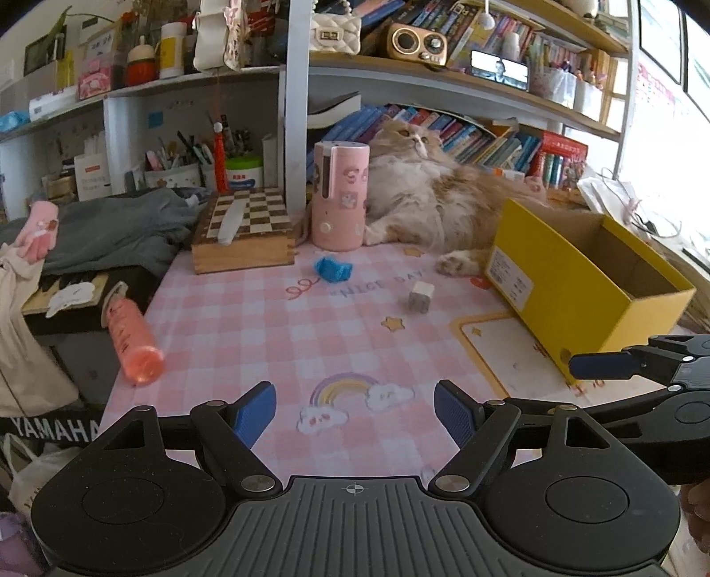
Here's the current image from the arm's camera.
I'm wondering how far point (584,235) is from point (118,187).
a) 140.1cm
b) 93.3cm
b
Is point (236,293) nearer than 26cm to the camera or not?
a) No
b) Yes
a
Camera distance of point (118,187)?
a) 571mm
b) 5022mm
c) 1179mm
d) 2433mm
a
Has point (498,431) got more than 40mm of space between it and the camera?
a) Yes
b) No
a
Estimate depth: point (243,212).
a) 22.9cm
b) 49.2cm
b
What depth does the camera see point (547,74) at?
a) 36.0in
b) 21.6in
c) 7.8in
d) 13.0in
b
